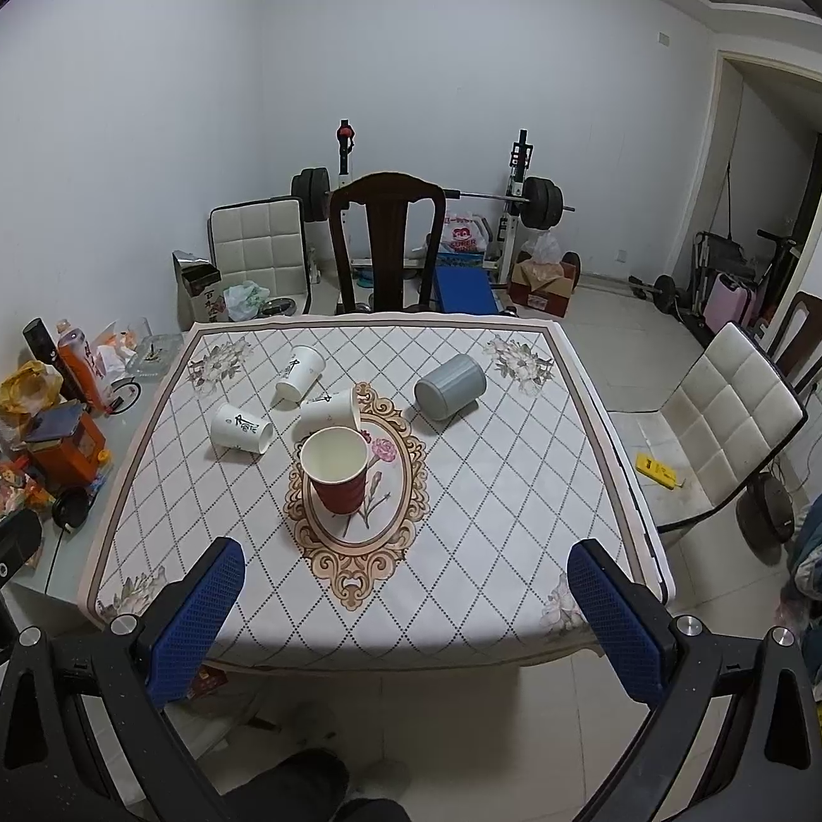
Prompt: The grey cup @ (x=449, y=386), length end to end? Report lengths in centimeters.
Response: 12.8 centimeters

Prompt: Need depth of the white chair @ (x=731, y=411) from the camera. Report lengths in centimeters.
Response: 81.8 centimeters

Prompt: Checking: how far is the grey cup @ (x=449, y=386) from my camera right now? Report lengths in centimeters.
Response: 62.1 centimeters

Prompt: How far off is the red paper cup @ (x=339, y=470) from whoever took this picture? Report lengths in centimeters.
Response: 47.5 centimeters

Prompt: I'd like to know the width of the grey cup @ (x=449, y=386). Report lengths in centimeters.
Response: 8.1 centimeters

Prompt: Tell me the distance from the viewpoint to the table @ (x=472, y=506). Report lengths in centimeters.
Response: 55.9 centimeters

